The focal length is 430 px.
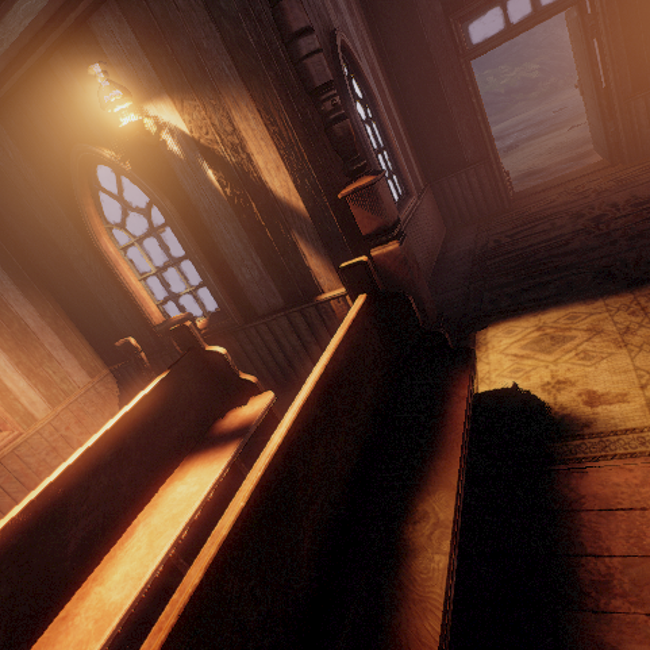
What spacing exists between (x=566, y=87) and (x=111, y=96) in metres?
29.3

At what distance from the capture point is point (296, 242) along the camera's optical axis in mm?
4073

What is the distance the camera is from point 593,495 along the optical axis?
2.10 meters

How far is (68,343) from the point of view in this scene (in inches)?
222

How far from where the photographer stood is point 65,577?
2.48 meters

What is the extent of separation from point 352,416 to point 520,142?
59.6ft

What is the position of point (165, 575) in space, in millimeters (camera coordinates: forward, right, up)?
(2801, -1041, -1639)

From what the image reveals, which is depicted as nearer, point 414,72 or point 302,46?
point 302,46

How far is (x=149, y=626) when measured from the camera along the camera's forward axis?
8.92 ft

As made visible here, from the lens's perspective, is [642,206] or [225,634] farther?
[642,206]

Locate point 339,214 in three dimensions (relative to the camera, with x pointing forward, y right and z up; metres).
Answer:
(3.93, 0.14, 0.99)

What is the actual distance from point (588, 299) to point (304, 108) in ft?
9.60

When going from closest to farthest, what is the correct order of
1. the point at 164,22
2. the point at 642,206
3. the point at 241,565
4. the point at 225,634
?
the point at 225,634, the point at 241,565, the point at 164,22, the point at 642,206

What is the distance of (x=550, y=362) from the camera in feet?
10.1

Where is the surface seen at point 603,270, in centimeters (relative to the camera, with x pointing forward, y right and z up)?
(386, 252, 48)

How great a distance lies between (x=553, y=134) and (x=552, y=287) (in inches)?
559

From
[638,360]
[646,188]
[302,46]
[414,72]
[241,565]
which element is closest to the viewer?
[241,565]

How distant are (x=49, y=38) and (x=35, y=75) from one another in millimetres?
477

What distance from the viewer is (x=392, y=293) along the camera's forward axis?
2876 mm

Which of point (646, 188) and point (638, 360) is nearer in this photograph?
point (638, 360)

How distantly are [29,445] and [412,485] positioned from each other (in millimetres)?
4785

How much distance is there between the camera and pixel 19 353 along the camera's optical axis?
514 cm

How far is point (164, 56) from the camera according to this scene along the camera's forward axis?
3648 millimetres
